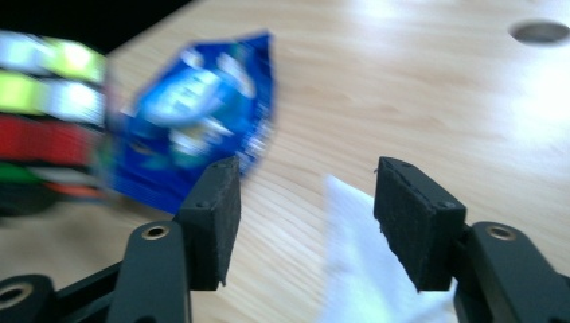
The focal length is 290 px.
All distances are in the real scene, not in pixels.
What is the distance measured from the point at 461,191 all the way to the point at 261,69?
0.690 feet

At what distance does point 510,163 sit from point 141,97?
0.325 meters

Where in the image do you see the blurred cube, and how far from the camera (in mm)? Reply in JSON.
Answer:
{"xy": [47, 127], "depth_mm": 165}

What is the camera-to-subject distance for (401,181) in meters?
0.085

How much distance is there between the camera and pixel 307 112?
293 mm

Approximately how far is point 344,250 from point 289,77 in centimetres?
21.7

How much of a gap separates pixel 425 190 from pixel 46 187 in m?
0.198

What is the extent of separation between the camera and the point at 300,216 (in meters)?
0.219

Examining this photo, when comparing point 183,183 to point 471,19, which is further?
point 471,19

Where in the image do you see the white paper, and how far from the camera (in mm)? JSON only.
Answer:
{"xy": [356, 276], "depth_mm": 181}

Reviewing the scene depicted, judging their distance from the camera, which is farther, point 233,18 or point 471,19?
point 233,18

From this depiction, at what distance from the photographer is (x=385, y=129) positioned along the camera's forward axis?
0.256m

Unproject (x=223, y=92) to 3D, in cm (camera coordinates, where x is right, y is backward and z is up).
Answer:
(-5.7, -27.7, 6.5)

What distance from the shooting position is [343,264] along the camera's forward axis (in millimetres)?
188

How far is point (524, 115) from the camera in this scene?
235 mm

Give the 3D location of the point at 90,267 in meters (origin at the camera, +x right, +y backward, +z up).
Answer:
(-0.153, -0.229, -0.083)

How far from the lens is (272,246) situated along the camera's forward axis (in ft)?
0.682

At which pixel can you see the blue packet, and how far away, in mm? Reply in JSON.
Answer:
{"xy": [195, 127], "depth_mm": 251}

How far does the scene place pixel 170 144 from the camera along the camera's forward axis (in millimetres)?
253

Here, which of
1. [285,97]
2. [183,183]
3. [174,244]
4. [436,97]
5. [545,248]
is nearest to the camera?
[174,244]
